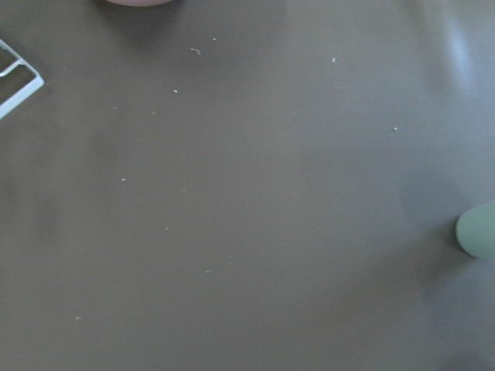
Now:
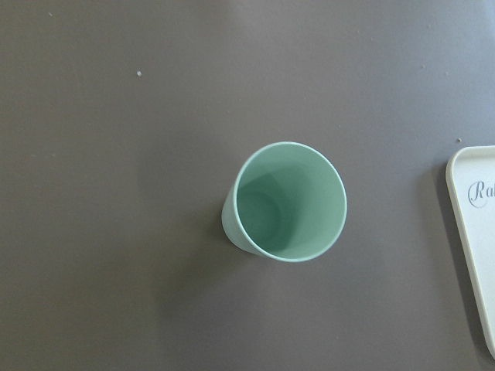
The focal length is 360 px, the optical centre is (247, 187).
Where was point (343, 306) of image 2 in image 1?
out of view
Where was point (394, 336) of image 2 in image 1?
out of view
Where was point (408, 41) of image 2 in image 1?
out of view
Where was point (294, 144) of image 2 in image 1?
out of view
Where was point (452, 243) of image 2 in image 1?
out of view
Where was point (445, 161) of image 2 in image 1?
out of view
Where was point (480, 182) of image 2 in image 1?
out of view
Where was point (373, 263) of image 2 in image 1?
out of view
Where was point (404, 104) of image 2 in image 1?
out of view
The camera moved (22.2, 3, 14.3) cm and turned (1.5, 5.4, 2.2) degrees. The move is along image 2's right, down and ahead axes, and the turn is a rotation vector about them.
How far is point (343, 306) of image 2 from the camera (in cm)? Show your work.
Same point in image 1: out of view, so can't triangulate
Estimated depth: about 30.4 cm
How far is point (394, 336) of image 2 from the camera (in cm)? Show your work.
Same point in image 1: out of view, so can't triangulate
Estimated depth: about 31.0 cm
